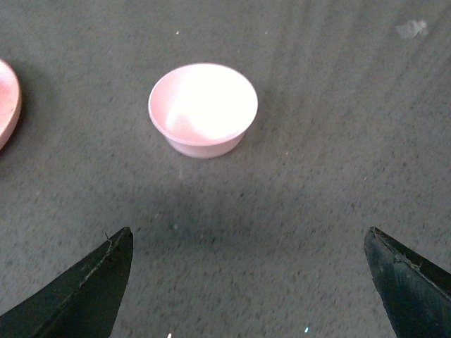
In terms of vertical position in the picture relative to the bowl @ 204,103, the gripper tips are further down.
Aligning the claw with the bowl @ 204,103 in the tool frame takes 1.4 inches left and 1.4 inches down.
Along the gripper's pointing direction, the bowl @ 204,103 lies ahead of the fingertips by 11.0 inches.
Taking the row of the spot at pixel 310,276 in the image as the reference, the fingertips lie above it.
